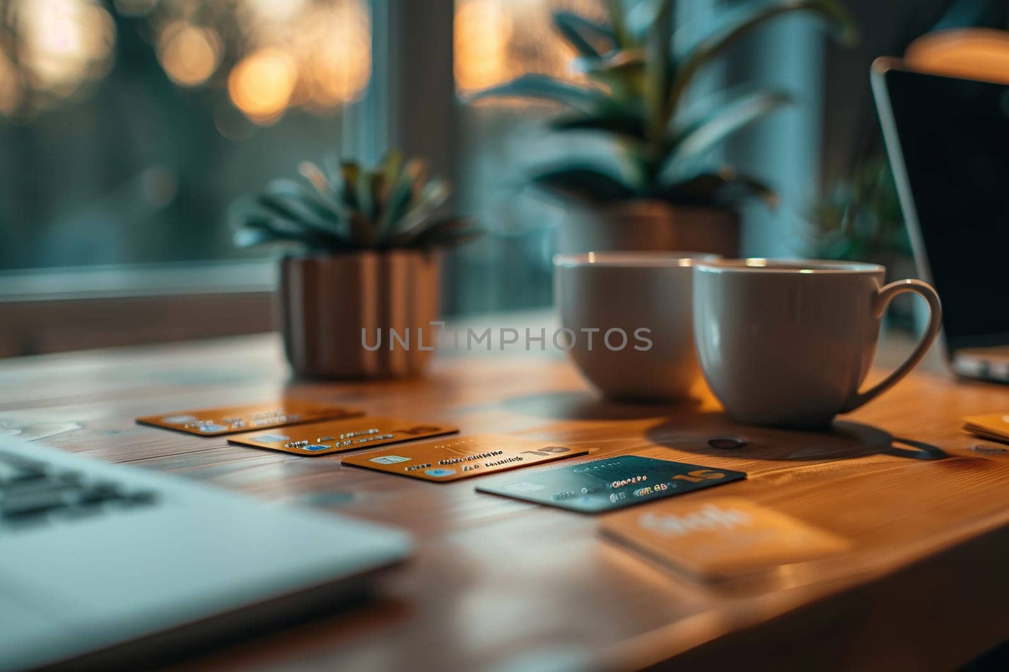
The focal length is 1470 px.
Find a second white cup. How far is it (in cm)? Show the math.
Position in the image: (630, 321)
Edges: (593, 252), (673, 398)
Size in pixels = √((673 − 593)² + (398 − 252)²) = 166 px
Actual size ≈ 8.0 cm
Distance = focal length × actual size / size in pixels = 1470 × 8.0 / 166 = 70.8 cm
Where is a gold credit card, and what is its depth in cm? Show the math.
Position in the image: (463, 456)
Edges: (342, 462), (586, 448)
Size in pixels = √((586 − 342)² + (462 − 448)²) = 244 px
Actual size ≈ 9.7 cm
Distance = focal length × actual size / size in pixels = 1470 × 9.7 / 244 = 58.4 cm
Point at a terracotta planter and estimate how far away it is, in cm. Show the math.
Position in the image: (649, 229)
Edges: (560, 229), (738, 229)
Size in pixels = 738 − 560 = 178 px
Actual size ≈ 10.9 cm
Distance = focal length × actual size / size in pixels = 1470 × 10.9 / 178 = 90.0 cm
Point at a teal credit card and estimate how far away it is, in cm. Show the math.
Position in the image: (610, 483)
Edges: (478, 490), (745, 475)
Size in pixels = √((745 − 478)² + (490 − 475)²) = 267 px
Actual size ≈ 9.8 cm
Distance = focal length × actual size / size in pixels = 1470 × 9.8 / 267 = 54.0 cm
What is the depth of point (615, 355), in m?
0.704
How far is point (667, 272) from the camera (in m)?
0.698
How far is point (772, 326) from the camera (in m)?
0.625
